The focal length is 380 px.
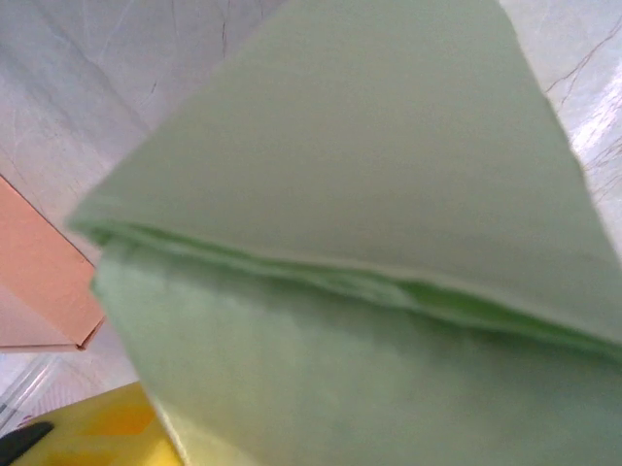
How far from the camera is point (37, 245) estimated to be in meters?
0.21

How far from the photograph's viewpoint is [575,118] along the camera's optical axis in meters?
0.10

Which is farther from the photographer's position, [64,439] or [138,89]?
[138,89]

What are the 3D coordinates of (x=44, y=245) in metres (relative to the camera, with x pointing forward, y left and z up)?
(0.213, 0.148, -0.006)

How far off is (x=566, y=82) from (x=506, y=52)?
0.02m

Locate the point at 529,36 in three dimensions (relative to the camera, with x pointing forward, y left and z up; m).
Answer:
(0.095, -0.056, 0.050)

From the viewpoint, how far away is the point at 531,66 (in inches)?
3.92

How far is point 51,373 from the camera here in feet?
1.41

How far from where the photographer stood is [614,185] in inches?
4.51

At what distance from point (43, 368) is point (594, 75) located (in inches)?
21.01

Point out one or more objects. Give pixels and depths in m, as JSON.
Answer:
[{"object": "box", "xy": [41, 282], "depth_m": 0.209}]

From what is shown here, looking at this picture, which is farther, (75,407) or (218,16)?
(218,16)

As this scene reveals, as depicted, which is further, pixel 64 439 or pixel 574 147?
pixel 574 147

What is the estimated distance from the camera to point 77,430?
6.1cm

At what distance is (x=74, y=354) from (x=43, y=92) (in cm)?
29.9

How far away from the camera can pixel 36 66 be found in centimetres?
14.5

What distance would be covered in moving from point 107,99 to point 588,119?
0.531 feet

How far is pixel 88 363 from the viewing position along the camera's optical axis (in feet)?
1.21
